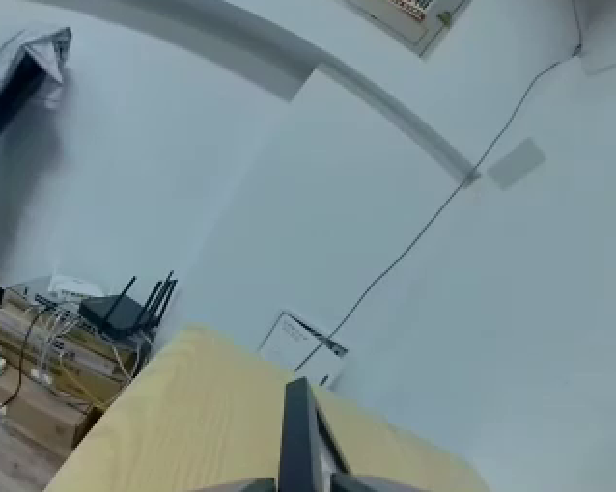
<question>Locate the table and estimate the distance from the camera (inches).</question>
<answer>(170, 413), 8 in</answer>
